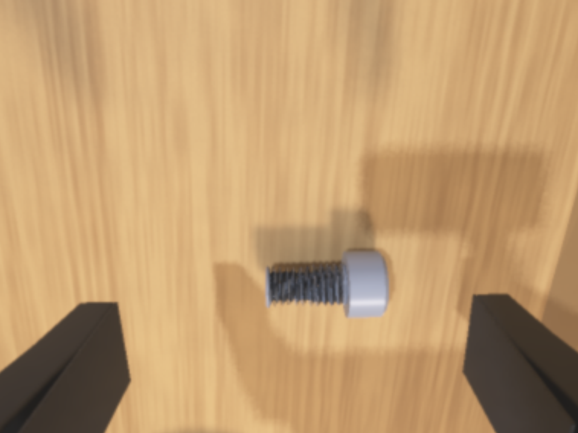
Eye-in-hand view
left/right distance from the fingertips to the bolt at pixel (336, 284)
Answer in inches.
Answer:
right: 0.5 in
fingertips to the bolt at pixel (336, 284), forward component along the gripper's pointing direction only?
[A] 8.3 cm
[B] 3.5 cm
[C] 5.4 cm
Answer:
C
